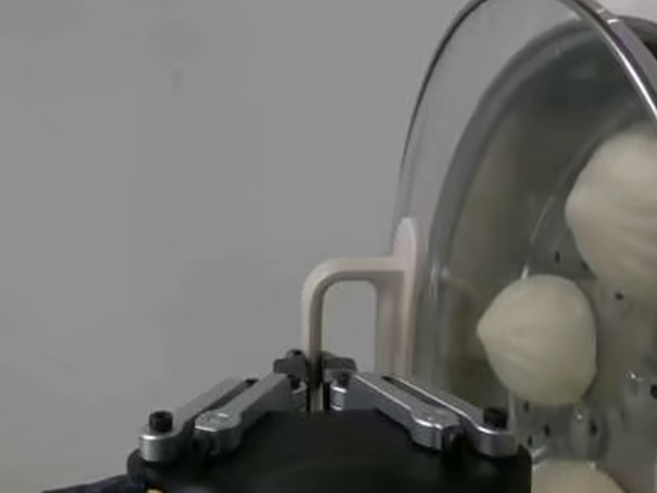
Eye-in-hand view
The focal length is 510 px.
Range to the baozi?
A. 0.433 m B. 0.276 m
B.
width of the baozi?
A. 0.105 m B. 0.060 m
B.
